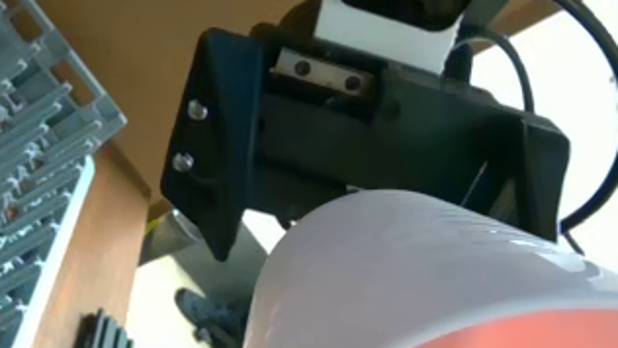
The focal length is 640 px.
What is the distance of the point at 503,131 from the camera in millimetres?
244

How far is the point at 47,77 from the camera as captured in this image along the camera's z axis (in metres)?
0.71

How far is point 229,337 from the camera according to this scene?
3.07 meters

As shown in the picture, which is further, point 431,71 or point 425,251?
point 431,71

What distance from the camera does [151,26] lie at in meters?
0.83

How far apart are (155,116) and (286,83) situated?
68.7cm

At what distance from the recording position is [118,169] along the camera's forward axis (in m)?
0.91

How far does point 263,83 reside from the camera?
0.24 meters

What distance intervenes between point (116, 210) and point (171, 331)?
2021 mm

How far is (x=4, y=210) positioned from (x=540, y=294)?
60.2 cm

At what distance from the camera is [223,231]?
7.31 inches

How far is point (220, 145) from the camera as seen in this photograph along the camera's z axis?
0.20 meters

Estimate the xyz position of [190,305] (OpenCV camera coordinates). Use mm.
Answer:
(-556, 617, 2907)

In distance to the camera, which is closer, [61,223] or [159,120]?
[61,223]

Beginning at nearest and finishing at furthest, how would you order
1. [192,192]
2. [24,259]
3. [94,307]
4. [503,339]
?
1. [503,339]
2. [192,192]
3. [24,259]
4. [94,307]

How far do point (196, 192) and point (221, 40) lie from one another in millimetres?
52

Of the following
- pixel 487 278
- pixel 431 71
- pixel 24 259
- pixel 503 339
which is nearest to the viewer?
pixel 487 278

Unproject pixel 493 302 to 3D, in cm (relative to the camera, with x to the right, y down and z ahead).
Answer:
(2.0, 1.4, 7.1)

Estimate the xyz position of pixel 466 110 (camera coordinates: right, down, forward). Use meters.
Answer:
(0.057, -0.023, 0.241)

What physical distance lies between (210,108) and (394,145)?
75 millimetres

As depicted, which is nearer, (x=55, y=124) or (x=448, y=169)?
(x=448, y=169)

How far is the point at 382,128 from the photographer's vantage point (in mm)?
243

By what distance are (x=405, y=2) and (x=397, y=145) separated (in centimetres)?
5.2
